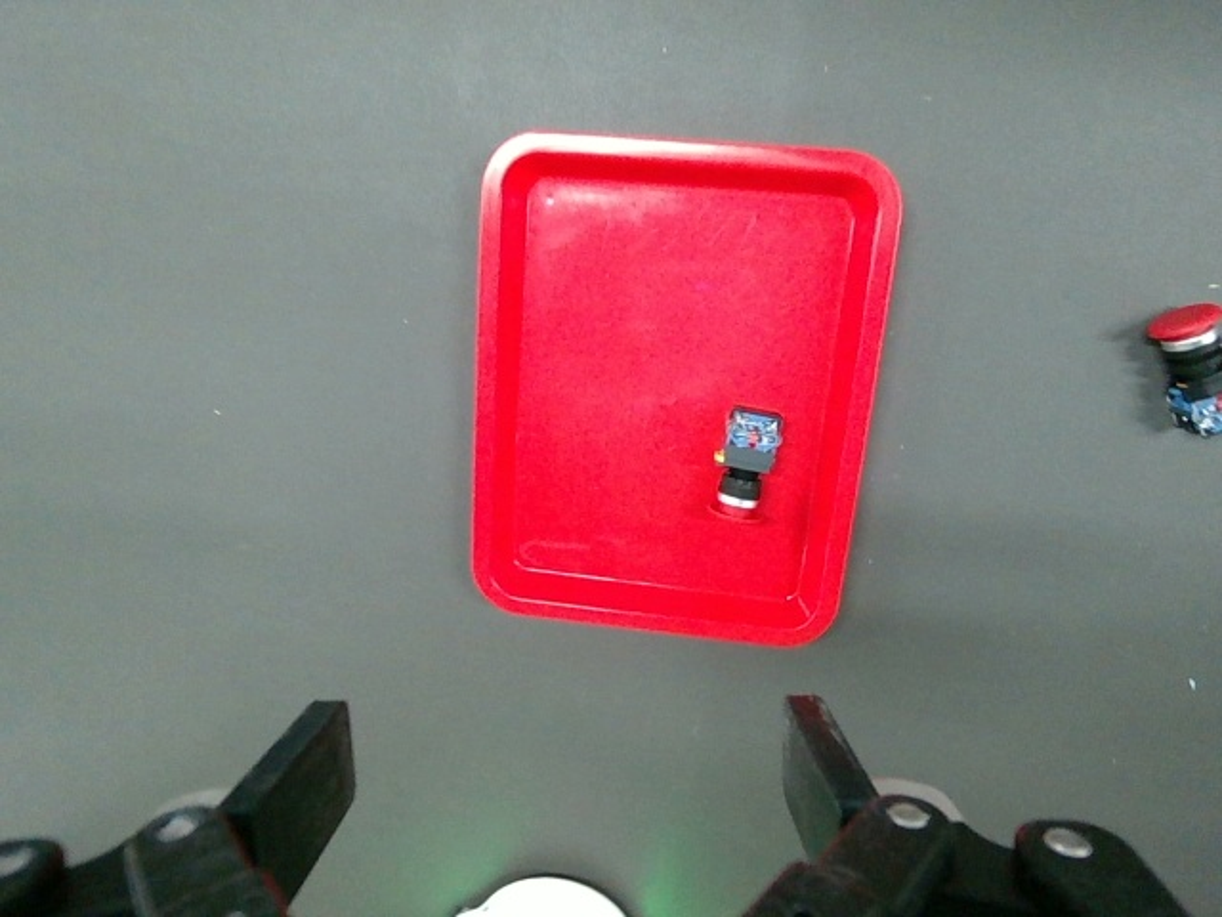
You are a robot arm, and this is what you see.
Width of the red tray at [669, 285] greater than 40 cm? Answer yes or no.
No
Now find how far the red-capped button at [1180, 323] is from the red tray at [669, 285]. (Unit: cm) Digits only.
32.0
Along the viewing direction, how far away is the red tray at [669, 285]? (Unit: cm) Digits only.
50.4
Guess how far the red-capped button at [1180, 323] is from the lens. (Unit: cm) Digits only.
45.4
